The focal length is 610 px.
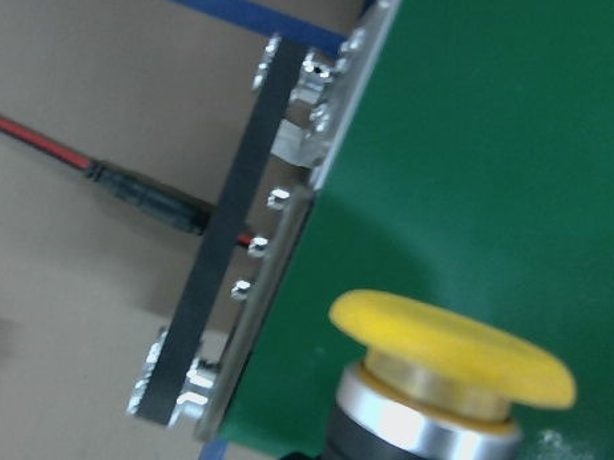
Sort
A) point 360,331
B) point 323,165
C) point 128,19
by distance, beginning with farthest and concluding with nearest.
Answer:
point 128,19, point 323,165, point 360,331

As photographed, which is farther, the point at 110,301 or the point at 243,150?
the point at 110,301

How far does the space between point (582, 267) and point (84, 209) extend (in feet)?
0.570

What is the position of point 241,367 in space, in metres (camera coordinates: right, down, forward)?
(-0.019, 0.039, 0.176)

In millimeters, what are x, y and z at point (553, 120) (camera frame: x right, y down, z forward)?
(68, -30, 174)

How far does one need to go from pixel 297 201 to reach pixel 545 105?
0.239 feet

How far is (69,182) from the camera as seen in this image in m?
0.231

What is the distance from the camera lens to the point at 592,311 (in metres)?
0.181

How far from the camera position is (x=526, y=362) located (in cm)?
12.2

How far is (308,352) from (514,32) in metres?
0.104

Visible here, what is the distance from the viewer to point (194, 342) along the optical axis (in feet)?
0.582

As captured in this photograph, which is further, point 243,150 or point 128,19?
point 128,19

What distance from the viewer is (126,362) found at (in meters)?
0.245

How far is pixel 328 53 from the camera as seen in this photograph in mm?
235

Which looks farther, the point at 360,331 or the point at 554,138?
the point at 554,138

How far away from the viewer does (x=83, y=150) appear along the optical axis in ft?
0.755

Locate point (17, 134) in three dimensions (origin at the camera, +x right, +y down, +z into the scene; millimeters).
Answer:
(-110, -36, 226)

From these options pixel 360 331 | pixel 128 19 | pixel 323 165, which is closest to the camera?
pixel 360 331

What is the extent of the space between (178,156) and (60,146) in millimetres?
45

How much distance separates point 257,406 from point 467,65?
11.1 cm

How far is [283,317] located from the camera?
0.568ft

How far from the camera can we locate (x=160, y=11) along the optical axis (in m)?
0.226

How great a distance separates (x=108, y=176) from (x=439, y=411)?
0.160m
